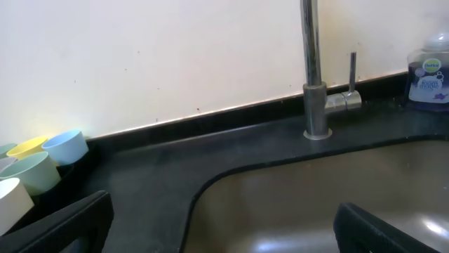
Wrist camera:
1. Is the gripper currently to the right of the soap bottle, so that it must move left? Write 1 for yes and 0 for no.
0
2. Left or right of the claw is the faucet?
Right
3. Estimate the straight-line distance from the gripper tips to the white plastic cup at column 16, row 202.
Around 0.410 meters
4. Along the approach direction, how far is the faucet past the fingertips?
Around 0.262 meters
